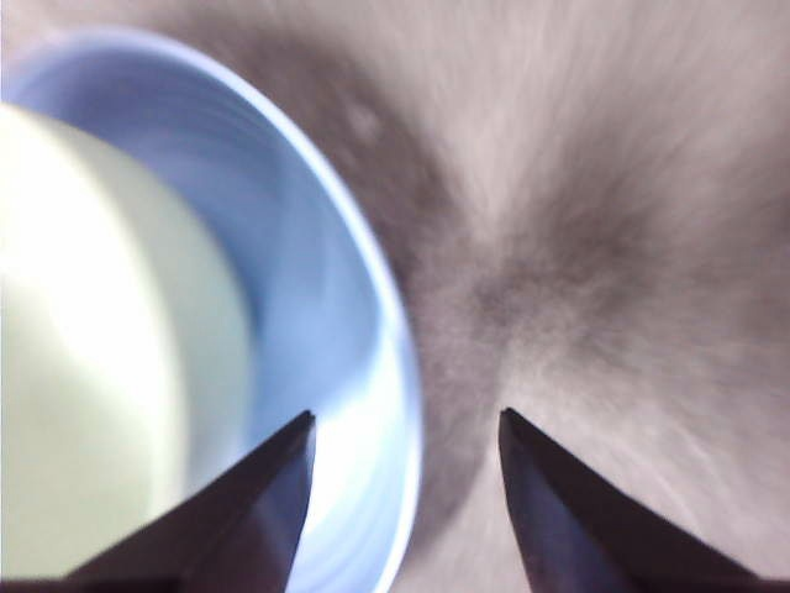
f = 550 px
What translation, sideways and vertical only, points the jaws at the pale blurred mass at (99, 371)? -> left 78mm, up 3mm
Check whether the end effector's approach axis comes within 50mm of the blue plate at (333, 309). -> yes
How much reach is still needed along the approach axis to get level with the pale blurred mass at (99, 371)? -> 21mm
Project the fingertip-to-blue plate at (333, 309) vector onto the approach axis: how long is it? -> 35mm
